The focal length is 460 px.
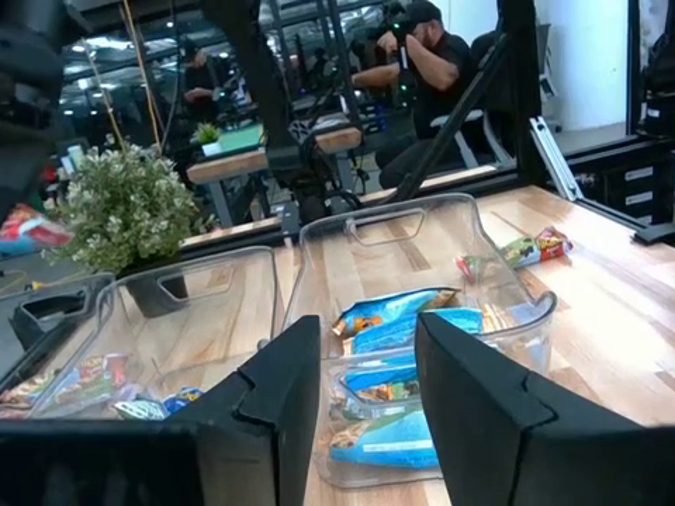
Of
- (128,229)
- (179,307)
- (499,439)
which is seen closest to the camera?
(499,439)

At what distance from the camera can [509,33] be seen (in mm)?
665

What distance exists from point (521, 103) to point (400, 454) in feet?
1.968

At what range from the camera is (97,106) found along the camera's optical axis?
9.706 ft

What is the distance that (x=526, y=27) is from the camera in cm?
66.1

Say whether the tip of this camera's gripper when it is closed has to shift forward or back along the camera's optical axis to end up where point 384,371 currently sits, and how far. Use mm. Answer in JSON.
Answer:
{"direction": "forward", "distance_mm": 238}

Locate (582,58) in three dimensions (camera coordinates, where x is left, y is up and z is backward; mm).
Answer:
(-1817, 1444, -3391)

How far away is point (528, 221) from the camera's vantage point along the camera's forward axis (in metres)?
0.621

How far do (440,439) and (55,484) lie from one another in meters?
0.070

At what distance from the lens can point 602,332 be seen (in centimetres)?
37.2

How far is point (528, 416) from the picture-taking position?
61 millimetres

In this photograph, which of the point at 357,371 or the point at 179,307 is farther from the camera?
the point at 179,307

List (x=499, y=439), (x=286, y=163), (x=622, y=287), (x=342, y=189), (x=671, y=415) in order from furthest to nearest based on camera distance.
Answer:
(x=342, y=189), (x=286, y=163), (x=622, y=287), (x=671, y=415), (x=499, y=439)

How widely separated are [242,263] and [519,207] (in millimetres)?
412

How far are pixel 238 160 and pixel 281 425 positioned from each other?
2.025 meters

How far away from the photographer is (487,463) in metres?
0.070

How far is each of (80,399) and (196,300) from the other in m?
0.278

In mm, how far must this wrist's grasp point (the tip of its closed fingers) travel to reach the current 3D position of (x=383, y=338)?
296

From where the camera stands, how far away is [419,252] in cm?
58.0

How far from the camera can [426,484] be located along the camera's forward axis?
27.6 cm

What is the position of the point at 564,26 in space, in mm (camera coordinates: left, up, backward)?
(-1679, 1681, -3386)

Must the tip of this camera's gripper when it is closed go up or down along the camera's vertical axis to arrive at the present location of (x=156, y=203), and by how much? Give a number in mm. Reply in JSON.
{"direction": "up", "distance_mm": 81}

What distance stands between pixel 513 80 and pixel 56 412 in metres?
0.705

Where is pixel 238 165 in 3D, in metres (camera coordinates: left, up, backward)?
(0.438, 0.387, -2.005)

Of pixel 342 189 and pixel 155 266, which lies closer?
pixel 155 266

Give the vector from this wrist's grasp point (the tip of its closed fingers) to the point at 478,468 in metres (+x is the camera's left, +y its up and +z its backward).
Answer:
(-0.014, -0.014, 0.037)

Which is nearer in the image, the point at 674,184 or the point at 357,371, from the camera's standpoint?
the point at 357,371
